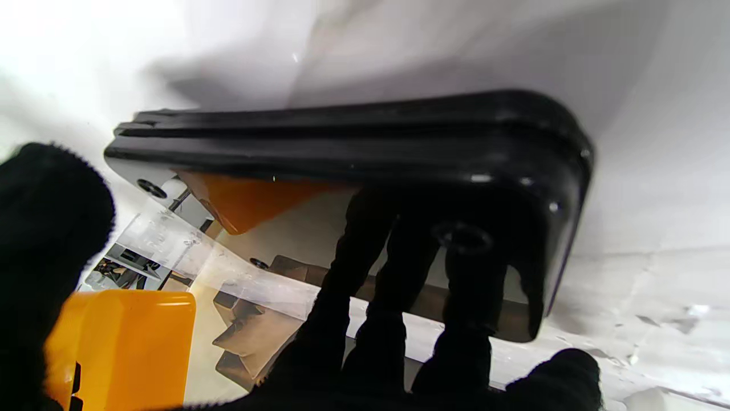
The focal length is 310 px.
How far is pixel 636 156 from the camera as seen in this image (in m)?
0.061

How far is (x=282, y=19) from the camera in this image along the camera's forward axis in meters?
0.066

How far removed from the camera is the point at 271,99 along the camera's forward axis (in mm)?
90

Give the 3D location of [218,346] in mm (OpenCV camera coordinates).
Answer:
(-355, 336, 769)

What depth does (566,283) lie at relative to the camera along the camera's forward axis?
115 millimetres

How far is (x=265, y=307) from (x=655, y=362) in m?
0.767

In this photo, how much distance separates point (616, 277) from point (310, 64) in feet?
0.369

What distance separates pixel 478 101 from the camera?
63 millimetres

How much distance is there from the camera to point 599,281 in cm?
10.5

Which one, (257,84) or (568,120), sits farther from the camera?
(257,84)

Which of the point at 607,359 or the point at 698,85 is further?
the point at 607,359

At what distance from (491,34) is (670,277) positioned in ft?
0.298

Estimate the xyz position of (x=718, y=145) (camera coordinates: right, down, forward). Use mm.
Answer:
(63, -11, 54)

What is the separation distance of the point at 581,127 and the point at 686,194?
0.028 meters

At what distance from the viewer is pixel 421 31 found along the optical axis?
2.27 inches

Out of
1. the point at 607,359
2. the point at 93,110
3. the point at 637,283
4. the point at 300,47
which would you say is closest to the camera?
the point at 300,47

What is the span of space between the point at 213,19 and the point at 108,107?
0.098m

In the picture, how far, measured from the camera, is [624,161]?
6.4cm

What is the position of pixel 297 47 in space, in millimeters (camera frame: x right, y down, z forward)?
(-15, -37, 71)

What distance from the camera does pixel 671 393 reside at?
6.97 inches

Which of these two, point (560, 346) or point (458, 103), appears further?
point (560, 346)

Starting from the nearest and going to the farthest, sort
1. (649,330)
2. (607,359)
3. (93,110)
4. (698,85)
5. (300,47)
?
(698,85) < (300,47) < (649,330) < (93,110) < (607,359)

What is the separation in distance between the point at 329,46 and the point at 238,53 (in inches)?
1.10
